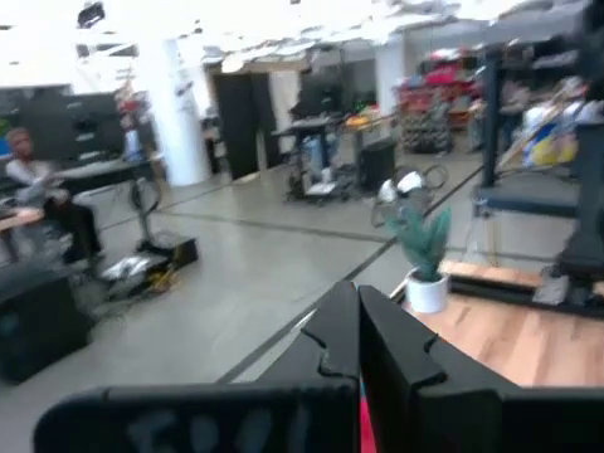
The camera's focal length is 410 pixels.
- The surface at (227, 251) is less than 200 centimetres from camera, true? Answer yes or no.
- No.
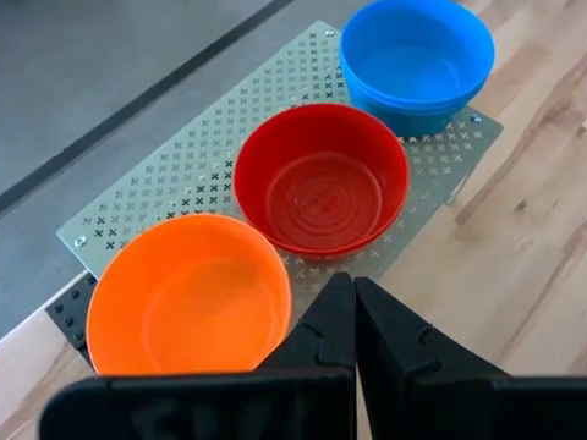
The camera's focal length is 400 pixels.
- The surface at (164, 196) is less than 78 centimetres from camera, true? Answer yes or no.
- Yes.
